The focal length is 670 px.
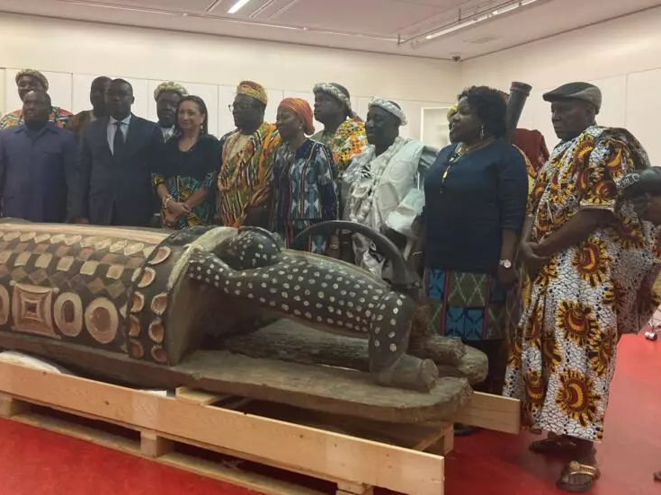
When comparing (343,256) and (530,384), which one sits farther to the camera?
(343,256)

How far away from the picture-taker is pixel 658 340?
5.27m

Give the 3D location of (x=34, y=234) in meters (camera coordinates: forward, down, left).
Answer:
(3.13, -0.06, 1.34)

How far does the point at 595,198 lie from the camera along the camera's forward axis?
2.25m

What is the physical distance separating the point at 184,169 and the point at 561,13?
4.85 m

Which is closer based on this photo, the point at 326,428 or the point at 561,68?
the point at 326,428

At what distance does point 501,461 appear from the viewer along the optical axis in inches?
102

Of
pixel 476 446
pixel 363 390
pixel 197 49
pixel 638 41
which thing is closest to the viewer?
pixel 363 390

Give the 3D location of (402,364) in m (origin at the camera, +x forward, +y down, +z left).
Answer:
(2.17, 0.38, -0.23)

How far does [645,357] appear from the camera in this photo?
15.1 feet

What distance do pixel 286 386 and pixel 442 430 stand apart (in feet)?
2.03

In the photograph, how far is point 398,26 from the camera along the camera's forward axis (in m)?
7.72

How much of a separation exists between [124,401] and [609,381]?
1776mm

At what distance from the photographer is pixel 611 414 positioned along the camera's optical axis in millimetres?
3269

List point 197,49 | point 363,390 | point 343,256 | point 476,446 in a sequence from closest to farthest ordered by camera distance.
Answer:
point 363,390, point 476,446, point 343,256, point 197,49

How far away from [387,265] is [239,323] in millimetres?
743

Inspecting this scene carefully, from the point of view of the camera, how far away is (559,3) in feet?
21.2

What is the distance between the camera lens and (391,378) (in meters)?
2.18

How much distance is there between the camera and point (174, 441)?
2.61 metres

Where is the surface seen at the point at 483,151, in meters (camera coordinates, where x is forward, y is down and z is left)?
(2.77, -0.40, -0.64)

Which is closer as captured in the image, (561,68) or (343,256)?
(343,256)

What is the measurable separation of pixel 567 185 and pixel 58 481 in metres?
2.06

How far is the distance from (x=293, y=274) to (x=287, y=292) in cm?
7
